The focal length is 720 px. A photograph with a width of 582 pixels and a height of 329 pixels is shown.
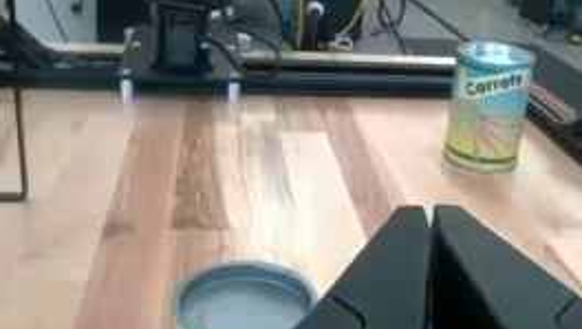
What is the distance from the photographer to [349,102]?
2.489ft

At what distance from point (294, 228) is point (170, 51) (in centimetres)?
31.8

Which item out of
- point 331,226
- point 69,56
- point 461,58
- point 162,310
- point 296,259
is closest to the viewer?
point 162,310

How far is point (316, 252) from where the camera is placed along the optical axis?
0.477 metres

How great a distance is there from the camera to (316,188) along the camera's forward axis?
566 millimetres

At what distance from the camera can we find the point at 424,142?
26.34 inches

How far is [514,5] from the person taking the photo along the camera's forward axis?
5.053 metres

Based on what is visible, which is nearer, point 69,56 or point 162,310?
point 162,310

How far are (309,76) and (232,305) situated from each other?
0.489 metres

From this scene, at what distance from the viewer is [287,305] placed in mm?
329

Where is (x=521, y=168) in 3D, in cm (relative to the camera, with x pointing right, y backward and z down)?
(20.6, -62.5, 0.4)

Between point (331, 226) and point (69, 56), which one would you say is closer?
point (331, 226)

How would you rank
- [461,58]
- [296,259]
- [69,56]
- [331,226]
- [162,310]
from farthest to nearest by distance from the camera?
[69,56] → [461,58] → [331,226] → [296,259] → [162,310]

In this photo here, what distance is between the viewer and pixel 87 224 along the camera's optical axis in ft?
1.632

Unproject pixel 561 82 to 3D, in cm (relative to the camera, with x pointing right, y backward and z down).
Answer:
(158.8, -405.8, -47.7)

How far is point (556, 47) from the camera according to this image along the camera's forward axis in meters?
4.772

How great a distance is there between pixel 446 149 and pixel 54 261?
34.6cm

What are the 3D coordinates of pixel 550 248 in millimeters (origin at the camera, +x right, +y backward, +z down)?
(183, -494, 59)

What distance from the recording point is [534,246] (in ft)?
1.627

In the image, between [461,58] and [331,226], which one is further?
[461,58]

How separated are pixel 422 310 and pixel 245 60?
2.509ft

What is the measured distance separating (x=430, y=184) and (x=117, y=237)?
251 millimetres

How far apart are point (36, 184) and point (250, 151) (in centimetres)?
17.2
